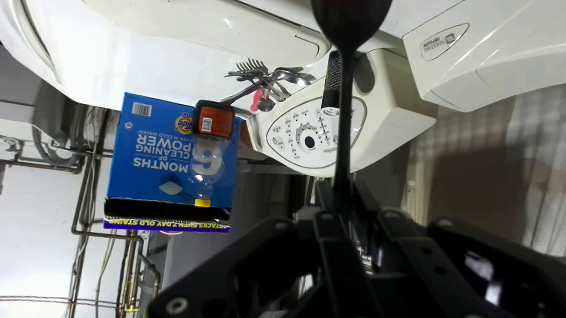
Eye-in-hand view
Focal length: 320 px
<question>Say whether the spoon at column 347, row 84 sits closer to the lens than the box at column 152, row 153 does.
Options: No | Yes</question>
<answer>Yes</answer>
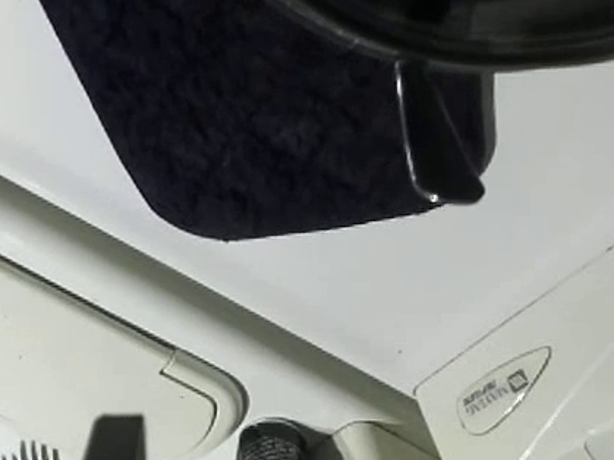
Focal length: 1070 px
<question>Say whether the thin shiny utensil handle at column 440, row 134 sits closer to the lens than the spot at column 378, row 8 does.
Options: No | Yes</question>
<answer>No</answer>
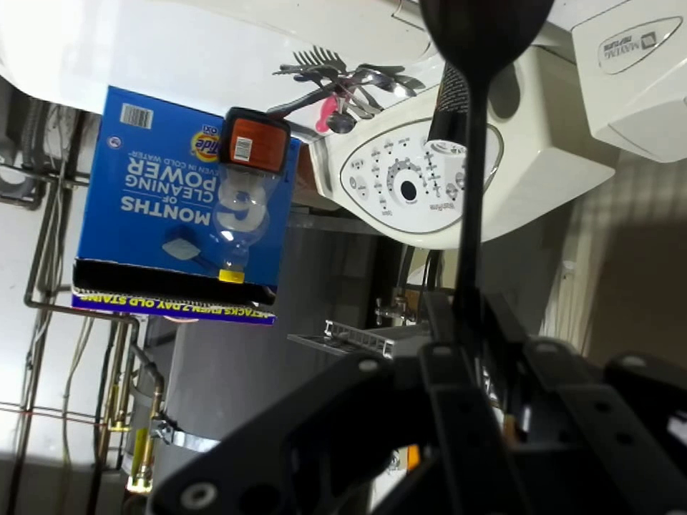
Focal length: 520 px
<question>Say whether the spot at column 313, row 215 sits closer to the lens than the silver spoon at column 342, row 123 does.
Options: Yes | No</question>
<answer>No</answer>
